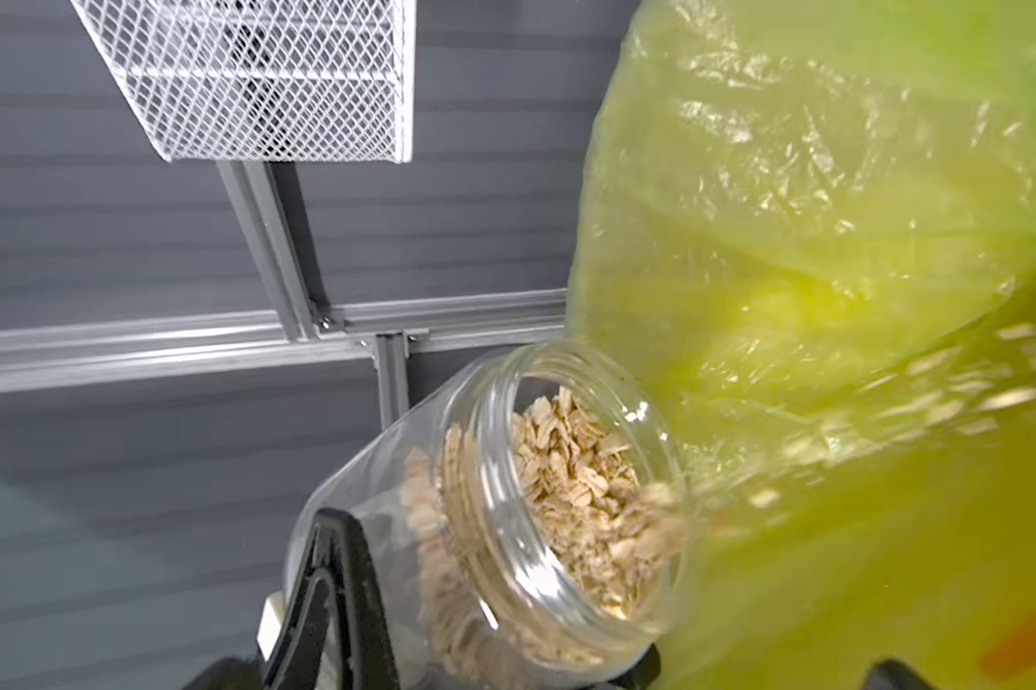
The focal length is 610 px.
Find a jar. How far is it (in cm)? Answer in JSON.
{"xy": [502, 637], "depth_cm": 14.1}
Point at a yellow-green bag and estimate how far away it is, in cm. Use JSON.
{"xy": [916, 200], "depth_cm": 17.1}
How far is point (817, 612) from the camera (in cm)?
23.3
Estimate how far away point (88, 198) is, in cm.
45.3
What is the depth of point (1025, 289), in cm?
25.3
